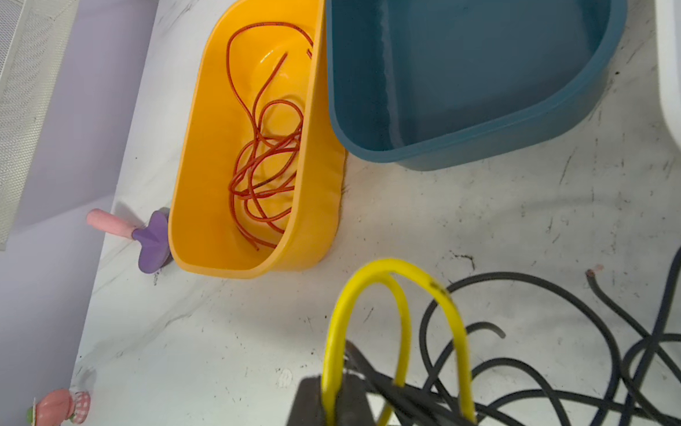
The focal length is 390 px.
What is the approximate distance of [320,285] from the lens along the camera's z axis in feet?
1.047

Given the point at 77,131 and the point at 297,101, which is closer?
the point at 297,101

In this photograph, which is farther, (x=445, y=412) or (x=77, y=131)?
(x=77, y=131)

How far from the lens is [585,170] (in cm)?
22.2

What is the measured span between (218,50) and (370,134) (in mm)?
210

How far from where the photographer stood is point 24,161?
1.444 feet

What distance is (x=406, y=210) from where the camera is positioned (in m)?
0.285

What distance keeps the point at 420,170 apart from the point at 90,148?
57.2 centimetres

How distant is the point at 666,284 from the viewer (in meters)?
0.195

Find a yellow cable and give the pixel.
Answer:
(379, 269)

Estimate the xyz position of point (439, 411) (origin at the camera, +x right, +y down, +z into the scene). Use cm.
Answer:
(2.2, 4.0, 9.2)

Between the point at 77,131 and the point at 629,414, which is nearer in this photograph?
the point at 629,414

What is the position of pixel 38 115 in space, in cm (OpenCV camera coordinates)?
(-36.5, -11.1, 44.9)

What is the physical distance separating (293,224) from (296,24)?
0.700 feet

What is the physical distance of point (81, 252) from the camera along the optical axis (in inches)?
23.78

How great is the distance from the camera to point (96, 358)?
52.1 cm

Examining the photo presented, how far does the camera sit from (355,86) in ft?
0.914

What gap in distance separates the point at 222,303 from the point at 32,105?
32.2 centimetres
